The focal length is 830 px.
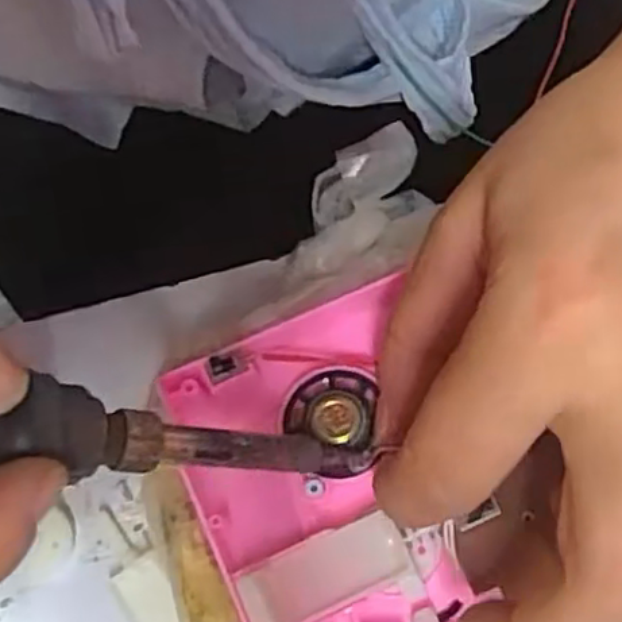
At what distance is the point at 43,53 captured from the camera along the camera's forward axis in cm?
24.8

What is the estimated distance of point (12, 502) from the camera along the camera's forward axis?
0.467ft

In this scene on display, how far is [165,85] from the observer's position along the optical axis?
0.267 m

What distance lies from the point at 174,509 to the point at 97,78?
0.434ft

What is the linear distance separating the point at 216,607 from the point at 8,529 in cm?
7.4

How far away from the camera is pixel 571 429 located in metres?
0.152

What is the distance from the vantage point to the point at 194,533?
0.207 meters

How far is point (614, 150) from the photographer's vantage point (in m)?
0.164

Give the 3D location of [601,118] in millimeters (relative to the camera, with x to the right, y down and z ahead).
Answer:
(62, -40, 173)

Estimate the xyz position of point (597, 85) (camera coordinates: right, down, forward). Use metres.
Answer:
(0.065, -0.050, 0.183)

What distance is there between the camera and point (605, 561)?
5.35 inches

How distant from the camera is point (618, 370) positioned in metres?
0.147

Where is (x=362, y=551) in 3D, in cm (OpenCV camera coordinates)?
(1.4, 6.0, 20.2)

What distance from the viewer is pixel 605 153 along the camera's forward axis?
165mm
